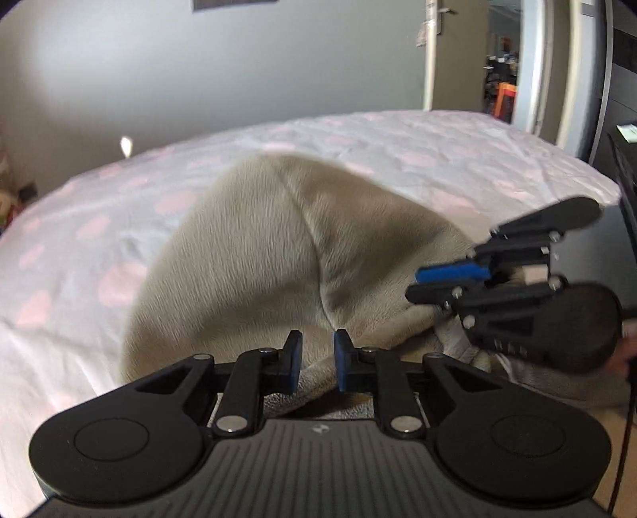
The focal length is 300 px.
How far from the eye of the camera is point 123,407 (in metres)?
0.06

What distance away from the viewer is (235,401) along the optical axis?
69 mm

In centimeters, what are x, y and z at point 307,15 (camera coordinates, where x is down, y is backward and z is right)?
(-130.5, -114.4, -5.8)

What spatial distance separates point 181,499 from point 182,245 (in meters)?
0.17

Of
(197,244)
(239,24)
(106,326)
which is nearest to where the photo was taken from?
(197,244)

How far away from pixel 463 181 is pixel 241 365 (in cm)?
48.5

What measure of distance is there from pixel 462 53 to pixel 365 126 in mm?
1399

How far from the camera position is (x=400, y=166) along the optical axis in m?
0.50

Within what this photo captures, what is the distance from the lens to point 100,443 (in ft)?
0.14

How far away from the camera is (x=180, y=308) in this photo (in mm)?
172

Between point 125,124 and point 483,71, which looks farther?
point 483,71

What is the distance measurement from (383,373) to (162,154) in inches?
29.06

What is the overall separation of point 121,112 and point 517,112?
348.6cm

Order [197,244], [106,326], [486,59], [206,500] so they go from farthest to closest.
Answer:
1. [486,59]
2. [106,326]
3. [197,244]
4. [206,500]

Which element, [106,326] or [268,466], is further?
[106,326]

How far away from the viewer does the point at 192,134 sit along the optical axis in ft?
4.38

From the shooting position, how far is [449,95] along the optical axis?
1500mm

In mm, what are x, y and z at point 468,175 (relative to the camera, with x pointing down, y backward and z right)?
(-160, -469, 269)

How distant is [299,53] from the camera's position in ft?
4.16

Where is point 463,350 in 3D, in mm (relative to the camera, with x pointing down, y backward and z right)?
(55, -170, 93)

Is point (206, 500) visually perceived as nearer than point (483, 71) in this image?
Yes

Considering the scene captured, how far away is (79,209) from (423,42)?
5.921 ft

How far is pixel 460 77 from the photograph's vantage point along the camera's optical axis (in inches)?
57.69
